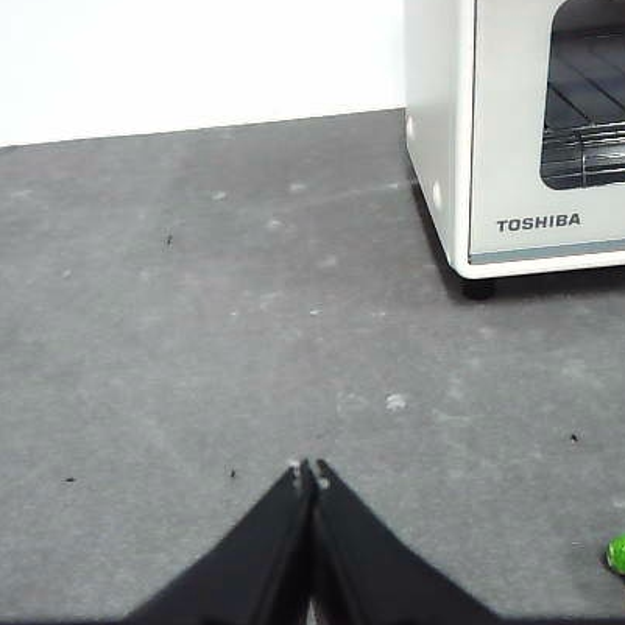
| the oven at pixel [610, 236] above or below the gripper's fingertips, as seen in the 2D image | above |
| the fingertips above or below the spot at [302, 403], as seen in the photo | below |
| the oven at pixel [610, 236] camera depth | 36.1 centimeters |
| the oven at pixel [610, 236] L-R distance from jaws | 15.2 centimeters right |
